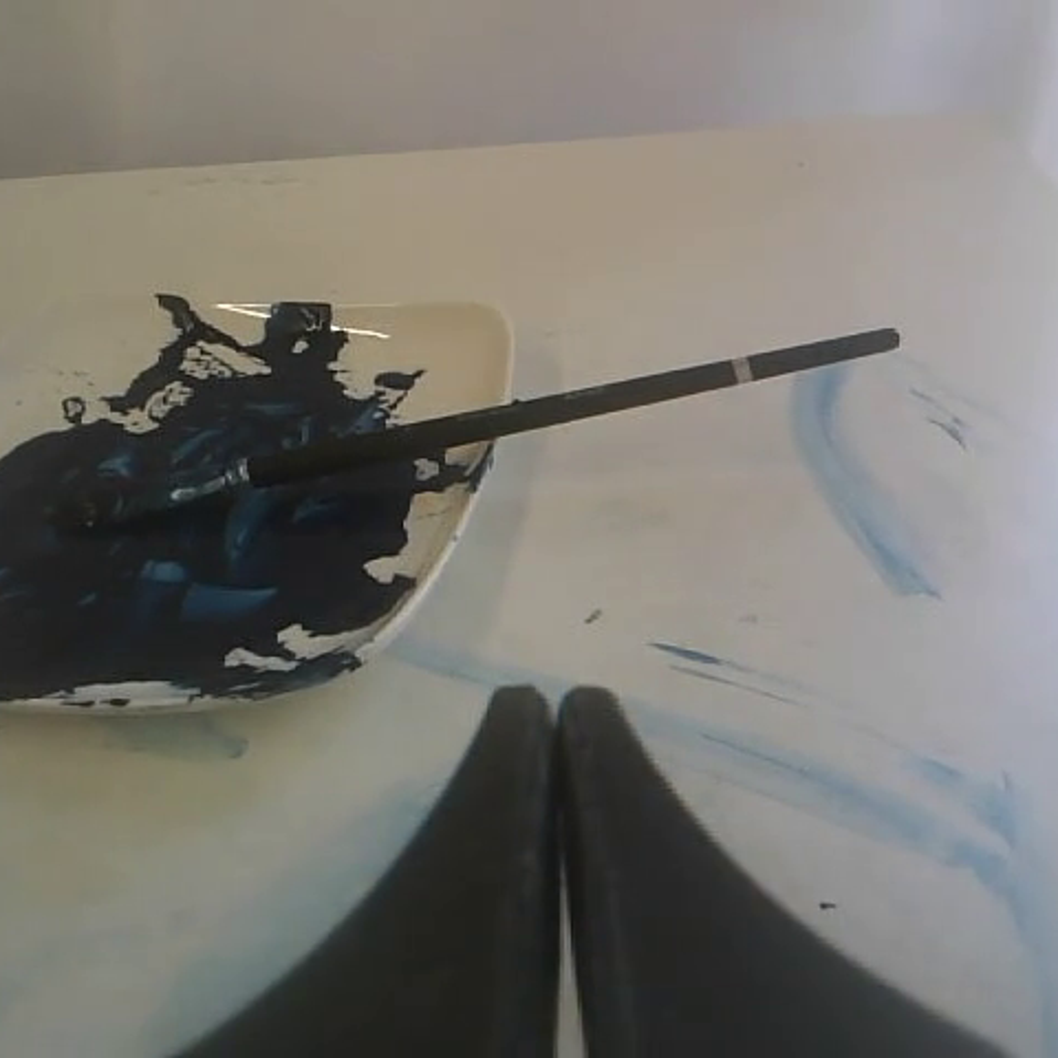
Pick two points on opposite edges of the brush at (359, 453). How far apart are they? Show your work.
Real span ≈ 32.7 cm
Edge pixels: (53, 515), (896, 346)
Span in pixels = sqrt((896 - 53)^2 + (515 - 346)^2) = 860 px
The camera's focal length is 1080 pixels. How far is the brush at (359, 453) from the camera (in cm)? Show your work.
Distance from the camera = focal length * real span / span in pixels = 1080 * 32.7 / 860 = 41.1 cm
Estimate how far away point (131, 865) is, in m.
0.29
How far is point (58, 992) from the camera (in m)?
0.27
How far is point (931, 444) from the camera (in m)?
0.42
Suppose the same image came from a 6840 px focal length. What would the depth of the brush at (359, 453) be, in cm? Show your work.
Distance from the camera = focal length * real span / span in pixels = 6840 * 32.7 / 860 = 260.1 cm
